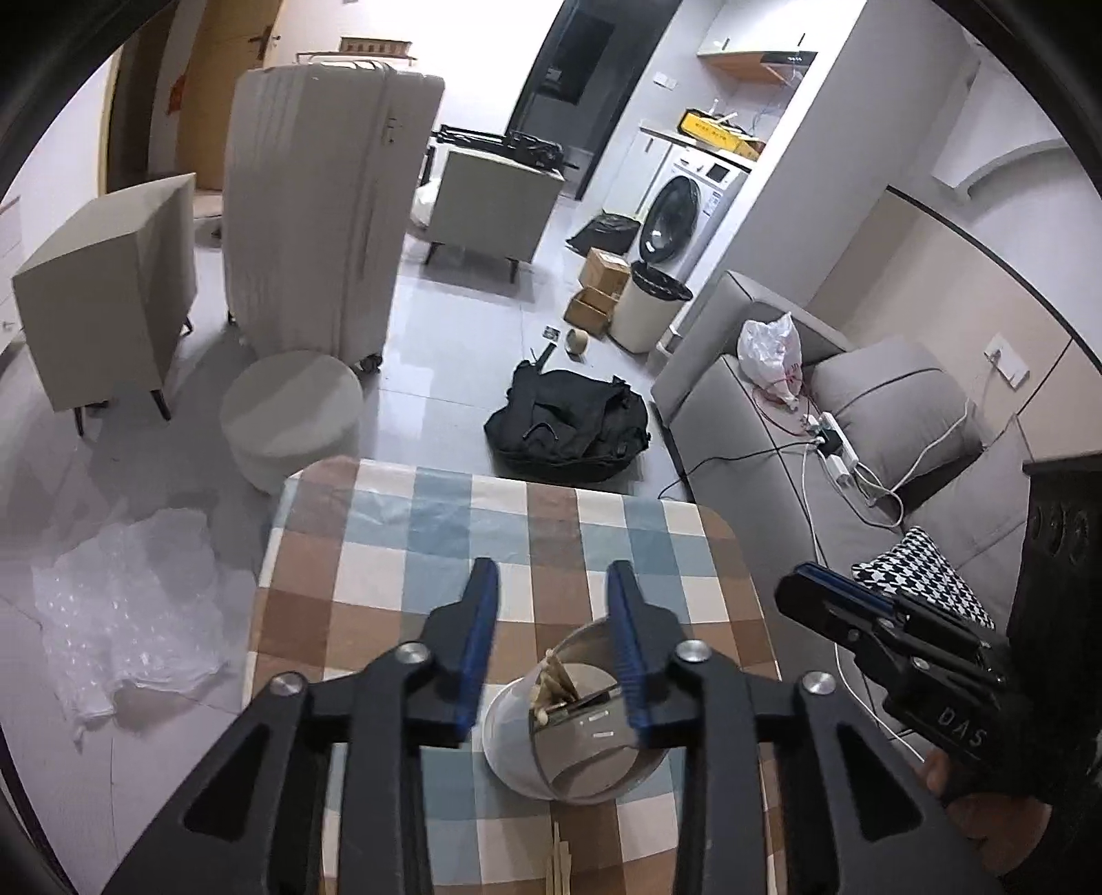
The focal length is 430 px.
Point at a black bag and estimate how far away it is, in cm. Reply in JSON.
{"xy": [564, 427], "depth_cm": 98.8}
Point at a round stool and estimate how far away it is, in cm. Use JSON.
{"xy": [293, 408], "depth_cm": 62.7}
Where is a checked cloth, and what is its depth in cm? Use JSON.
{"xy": [369, 545], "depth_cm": 37.5}
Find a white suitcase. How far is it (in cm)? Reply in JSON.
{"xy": [327, 144], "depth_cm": 45.2}
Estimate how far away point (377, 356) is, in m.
0.970
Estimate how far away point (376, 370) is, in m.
1.004
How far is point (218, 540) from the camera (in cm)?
58.8
